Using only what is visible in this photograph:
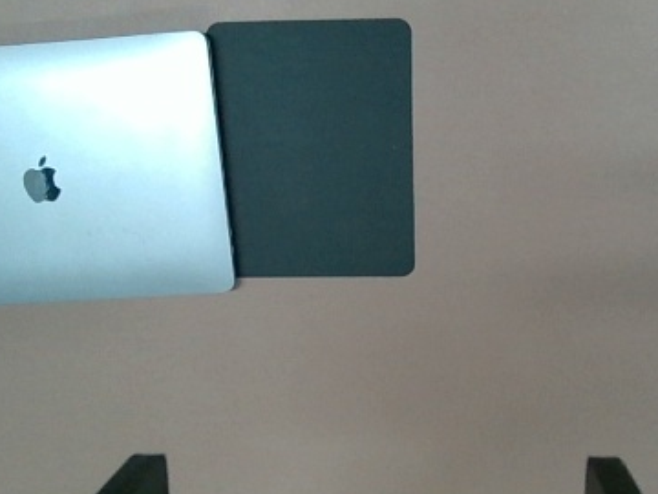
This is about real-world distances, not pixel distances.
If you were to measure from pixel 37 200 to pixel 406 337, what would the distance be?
325 mm

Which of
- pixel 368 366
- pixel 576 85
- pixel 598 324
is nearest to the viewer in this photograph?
pixel 576 85

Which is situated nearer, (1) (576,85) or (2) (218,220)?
(1) (576,85)

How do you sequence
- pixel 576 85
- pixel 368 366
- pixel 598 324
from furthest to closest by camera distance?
pixel 368 366
pixel 598 324
pixel 576 85

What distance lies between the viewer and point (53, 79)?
0.590 metres

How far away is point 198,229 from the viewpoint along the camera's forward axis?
1.962 feet

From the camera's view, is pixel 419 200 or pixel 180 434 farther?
pixel 180 434

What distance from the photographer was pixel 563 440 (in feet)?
1.967

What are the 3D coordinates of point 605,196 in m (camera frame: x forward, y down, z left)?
(0.552, -0.041, -0.225)

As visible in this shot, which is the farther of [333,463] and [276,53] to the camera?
[333,463]

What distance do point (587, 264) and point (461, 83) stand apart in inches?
7.14

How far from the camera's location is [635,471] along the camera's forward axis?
0.596 metres

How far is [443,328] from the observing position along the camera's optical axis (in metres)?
0.595

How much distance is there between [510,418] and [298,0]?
0.388m

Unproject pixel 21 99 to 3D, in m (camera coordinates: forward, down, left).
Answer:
(0.598, -0.119, 0.244)

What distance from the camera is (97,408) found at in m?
0.656

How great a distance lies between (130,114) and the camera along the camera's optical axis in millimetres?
585

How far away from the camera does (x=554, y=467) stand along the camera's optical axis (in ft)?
1.988

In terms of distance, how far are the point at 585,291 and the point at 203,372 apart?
0.334 m

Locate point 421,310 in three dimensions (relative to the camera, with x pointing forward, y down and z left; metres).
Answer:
(0.594, 0.053, -0.079)

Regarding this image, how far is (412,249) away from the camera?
0.584 metres

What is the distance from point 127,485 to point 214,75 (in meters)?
0.473

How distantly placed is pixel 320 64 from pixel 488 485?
38.8 cm
